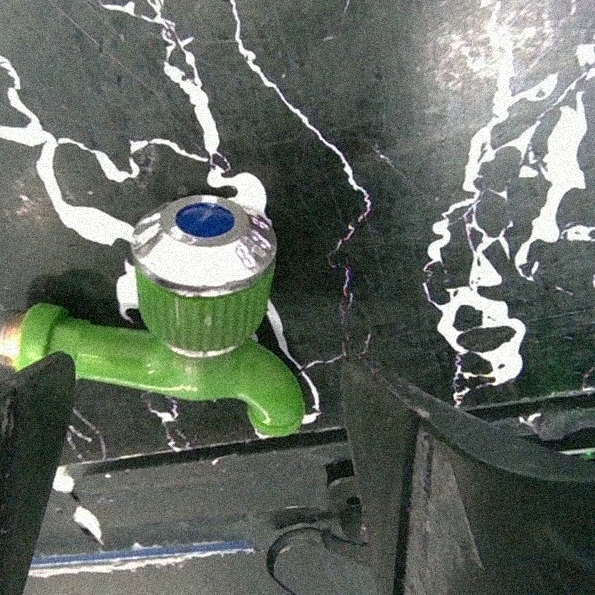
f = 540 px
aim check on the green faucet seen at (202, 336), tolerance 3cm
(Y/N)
Y

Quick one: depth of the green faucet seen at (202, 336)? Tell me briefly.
The depth of the green faucet seen at (202, 336) is 14.3cm.

